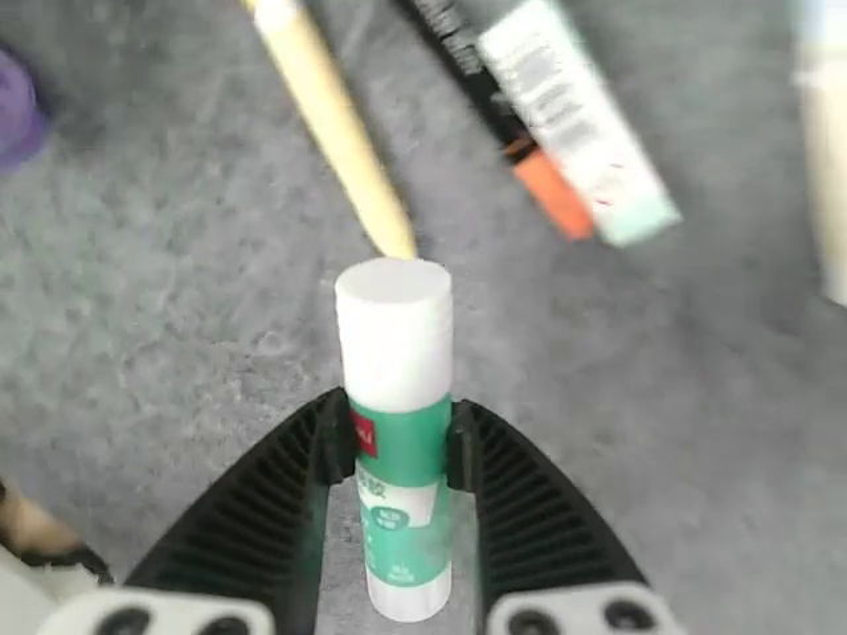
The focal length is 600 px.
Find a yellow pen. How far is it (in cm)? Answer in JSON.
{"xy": [298, 49], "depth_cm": 14.1}
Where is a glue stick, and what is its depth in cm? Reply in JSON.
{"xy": [392, 303], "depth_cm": 10.7}
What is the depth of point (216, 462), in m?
0.216
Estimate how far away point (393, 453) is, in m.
0.121
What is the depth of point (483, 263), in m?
0.174
